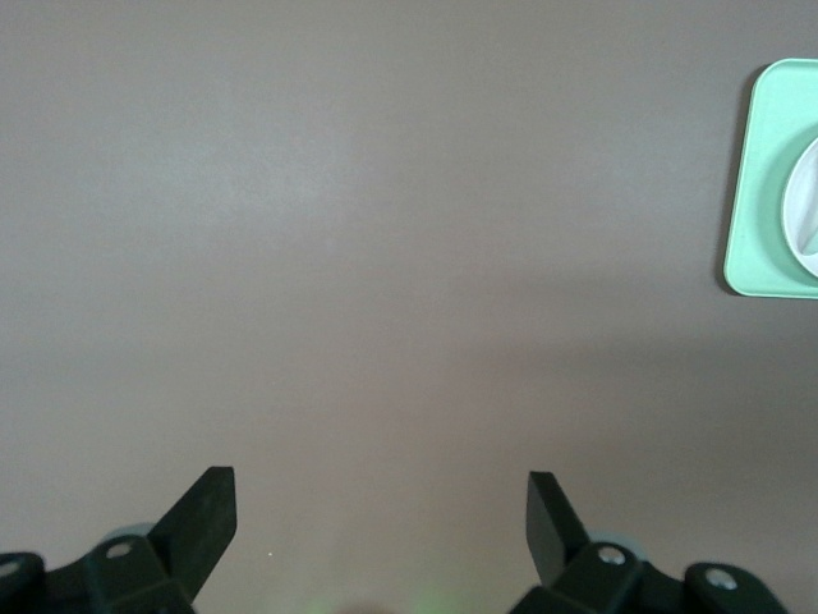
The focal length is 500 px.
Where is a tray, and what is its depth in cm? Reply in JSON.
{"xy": [762, 267], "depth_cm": 59.1}
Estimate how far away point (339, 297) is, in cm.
61.3
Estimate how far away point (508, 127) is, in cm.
57.5
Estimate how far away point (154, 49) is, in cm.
56.7
